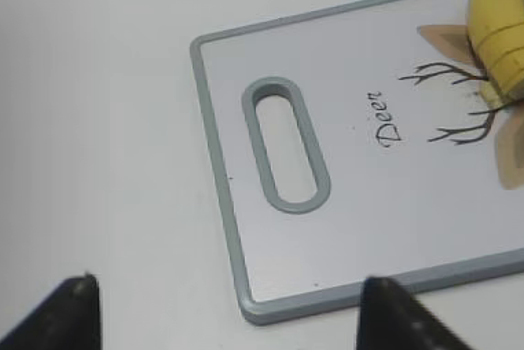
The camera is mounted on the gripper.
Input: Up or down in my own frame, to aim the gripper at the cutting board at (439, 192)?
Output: Down.
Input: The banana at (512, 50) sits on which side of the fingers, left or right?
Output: Right.
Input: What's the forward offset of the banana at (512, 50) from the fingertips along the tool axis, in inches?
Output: Approx. 12 inches.
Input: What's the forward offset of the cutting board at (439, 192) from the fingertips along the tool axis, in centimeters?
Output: Approx. 25 centimeters.
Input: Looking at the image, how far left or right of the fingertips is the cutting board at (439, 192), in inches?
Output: 5 inches right.
